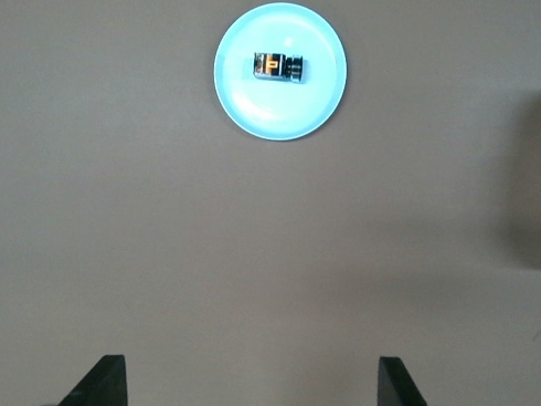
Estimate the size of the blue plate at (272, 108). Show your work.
True size ≈ 18.5 cm
Opposite edges: (280, 3), (280, 139)
Apparent size = 139 - 3 = 136 px
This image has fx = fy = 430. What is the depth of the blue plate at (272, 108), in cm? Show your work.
Depth = focal length * true size / apparent size = 430 * 18.5 / 136 = 58.5 cm
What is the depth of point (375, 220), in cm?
63.4
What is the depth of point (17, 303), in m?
0.69
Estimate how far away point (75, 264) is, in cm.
67.7
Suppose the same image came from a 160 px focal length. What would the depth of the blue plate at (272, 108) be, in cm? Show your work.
Depth = focal length * true size / apparent size = 160 * 18.5 / 136 = 21.8 cm
